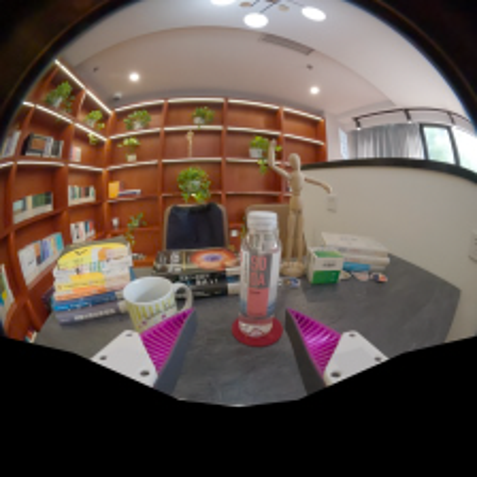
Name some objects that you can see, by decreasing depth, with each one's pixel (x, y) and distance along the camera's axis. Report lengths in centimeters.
green potted plant: [137, 220]; 227.8 cm
green potted plant: [258, 147]; 226.1 cm
green potted plant: [192, 182]; 219.9 cm
green potted plant: [203, 116]; 202.9 cm
wooden bookshelf: [118, 165]; 194.8 cm
green potted plant: [130, 143]; 190.3 cm
green potted plant: [137, 120]; 180.6 cm
black chair: [199, 224]; 103.5 cm
book: [346, 243]; 52.6 cm
book: [222, 260]; 48.3 cm
wooden mannequin figure: [297, 179]; 45.5 cm
green and white box: [324, 265]; 43.3 cm
red round coaster: [275, 329]; 29.2 cm
white mug: [150, 301]; 27.5 cm
clear plastic bottle: [260, 250]; 24.4 cm

